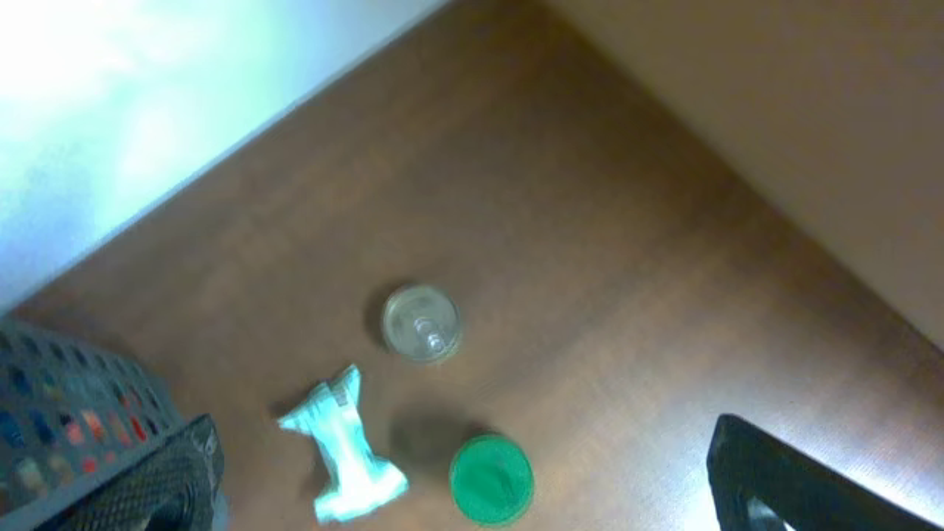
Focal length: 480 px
The alignment correction needed for the green lid seen at [490, 474] in the gripper's own frame is 0.02 m to the right and 0.23 m down.
The approach-axis offset between the TCP and the green lid seen at [490, 474] is 0.20 m.
